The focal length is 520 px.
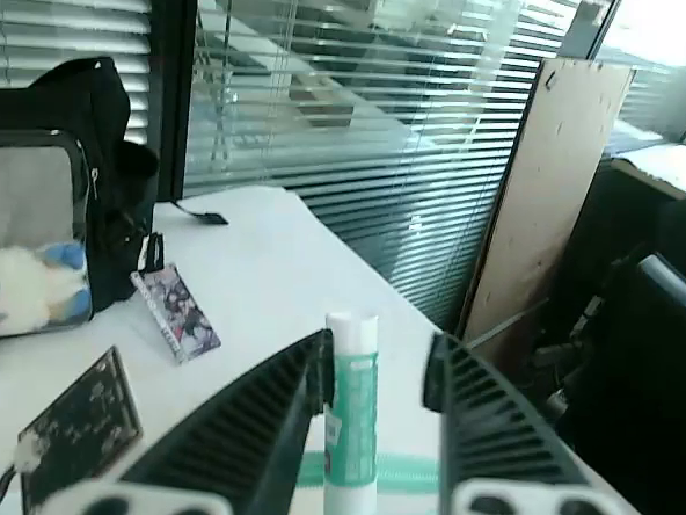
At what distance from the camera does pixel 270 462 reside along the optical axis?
8.9cm

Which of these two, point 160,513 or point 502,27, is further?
point 502,27

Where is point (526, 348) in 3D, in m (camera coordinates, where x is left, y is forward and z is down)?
(-0.590, 1.658, 0.292)

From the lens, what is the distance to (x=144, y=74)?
64.2 cm

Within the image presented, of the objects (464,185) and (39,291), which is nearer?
(39,291)

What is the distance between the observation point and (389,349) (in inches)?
22.91

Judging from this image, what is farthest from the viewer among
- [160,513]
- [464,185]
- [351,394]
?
[464,185]

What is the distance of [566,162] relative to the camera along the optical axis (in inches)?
48.91

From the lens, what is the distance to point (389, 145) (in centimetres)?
99.7

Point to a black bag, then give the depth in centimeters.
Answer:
(97, 144), 46.3 centimeters

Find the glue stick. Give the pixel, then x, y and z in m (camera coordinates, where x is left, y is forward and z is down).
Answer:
(351, 416), at (-0.002, 0.133, 0.041)

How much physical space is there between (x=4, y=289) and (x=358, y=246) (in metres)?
0.722

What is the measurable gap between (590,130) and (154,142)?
1018 millimetres

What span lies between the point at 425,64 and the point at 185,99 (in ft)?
1.538

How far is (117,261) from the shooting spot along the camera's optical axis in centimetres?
50.3

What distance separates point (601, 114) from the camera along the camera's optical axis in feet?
4.057

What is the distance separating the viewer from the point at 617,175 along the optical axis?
1466 mm

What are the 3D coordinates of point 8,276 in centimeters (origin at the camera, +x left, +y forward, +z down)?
(27.3, 43.9, 1.6)

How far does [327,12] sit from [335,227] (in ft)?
1.280
